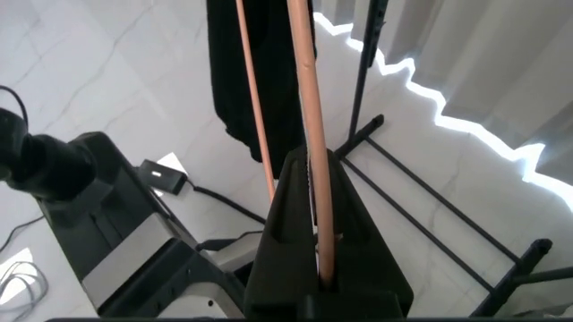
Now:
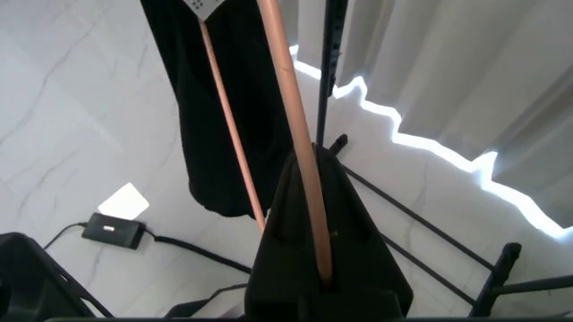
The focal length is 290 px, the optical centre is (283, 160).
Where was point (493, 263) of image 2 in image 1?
[519, 255]
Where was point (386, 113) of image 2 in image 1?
[430, 95]
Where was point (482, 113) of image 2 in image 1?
[530, 100]
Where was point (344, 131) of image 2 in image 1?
[381, 111]
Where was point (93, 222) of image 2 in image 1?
[144, 167]
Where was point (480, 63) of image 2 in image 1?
[534, 45]
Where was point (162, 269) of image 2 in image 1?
[198, 215]
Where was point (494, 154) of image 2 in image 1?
[542, 145]
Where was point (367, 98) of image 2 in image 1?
[413, 79]
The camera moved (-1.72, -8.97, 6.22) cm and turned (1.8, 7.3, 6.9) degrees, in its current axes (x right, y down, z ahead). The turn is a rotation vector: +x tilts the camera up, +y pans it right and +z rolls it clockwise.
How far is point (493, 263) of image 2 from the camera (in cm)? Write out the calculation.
Match in image 1: (519, 255)
Lens distortion: small
Without the rotation = (519, 255) rotated by (-1.8, -7.3, -6.9) degrees = (474, 231)
Disparity in y = 231 - 263 = -32 px
Pixels from centre = 231 - 160 = 71 px
Depth = (focal length × move down - pixels from centre × move ahead) / disparity = (290 × (-8.97) - 71 × 6.22) / (-32) = (-2601.3 - 441.62) / (-32) = -3042.92 / (-32) = 95.1 cm
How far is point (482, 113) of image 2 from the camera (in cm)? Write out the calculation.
Match in image 1: (530, 100)
Lens distortion: small
Without the rotation = (530, 100) rotated by (-1.8, -7.3, -6.9) degrees = (464, 90)
Disparity in y = 90 - 113 = -23 px
Pixels from centre = 90 - 160 = -70 px
Depth = (focal length × move down - pixels from centre × move ahead) / disparity = (290 × (-8.97) - (-70) × 6.22) / (-23) = (-2601.3 - (-435.4)) / (-23) = -2165.9 / (-23) = 94.2 cm
